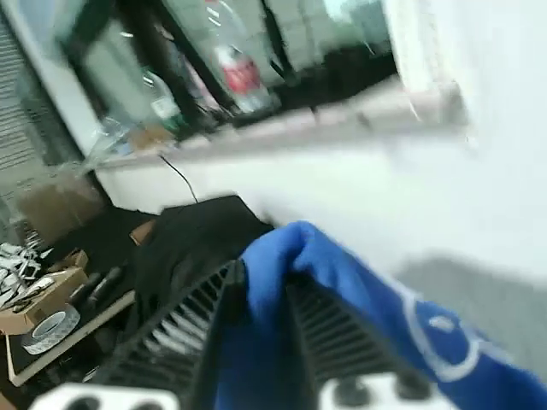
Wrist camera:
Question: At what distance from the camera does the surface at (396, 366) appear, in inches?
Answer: 3.2 inches

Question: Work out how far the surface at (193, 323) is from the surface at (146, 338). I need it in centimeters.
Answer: 1.2 centimeters

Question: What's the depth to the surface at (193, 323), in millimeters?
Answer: 101 millimeters

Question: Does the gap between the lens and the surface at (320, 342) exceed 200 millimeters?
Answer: no

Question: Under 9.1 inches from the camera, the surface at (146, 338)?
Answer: yes

